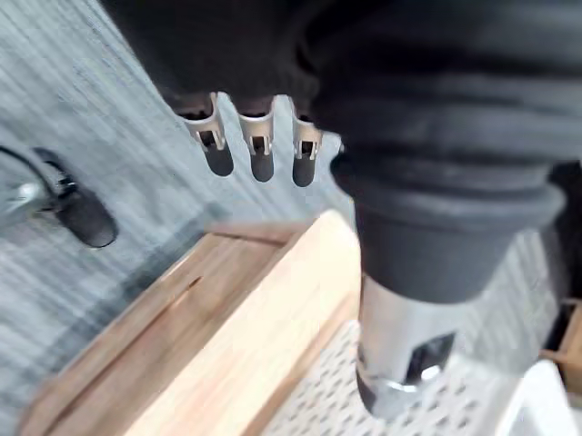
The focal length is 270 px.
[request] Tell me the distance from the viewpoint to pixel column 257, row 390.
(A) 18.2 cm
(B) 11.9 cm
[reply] A
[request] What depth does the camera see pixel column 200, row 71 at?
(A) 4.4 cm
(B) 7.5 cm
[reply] B
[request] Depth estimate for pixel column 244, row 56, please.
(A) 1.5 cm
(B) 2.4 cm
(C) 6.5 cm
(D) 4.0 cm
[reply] C
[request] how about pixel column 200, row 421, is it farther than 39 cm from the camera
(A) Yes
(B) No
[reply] B
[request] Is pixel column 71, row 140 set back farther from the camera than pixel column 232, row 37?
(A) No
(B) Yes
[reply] B
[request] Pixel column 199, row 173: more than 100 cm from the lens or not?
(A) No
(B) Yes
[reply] A
